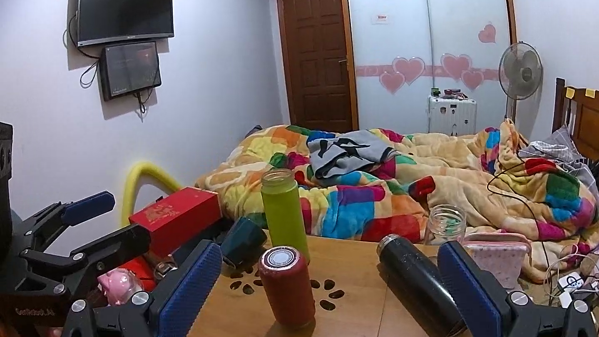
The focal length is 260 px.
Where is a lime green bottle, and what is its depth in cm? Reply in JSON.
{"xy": [281, 198], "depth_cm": 39.7}
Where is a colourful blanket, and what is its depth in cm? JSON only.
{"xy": [535, 200], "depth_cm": 63.7}
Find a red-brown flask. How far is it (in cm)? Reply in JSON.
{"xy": [283, 268], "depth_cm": 28.1}
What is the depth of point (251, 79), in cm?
245.6
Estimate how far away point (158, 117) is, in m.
1.374
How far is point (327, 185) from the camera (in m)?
0.969
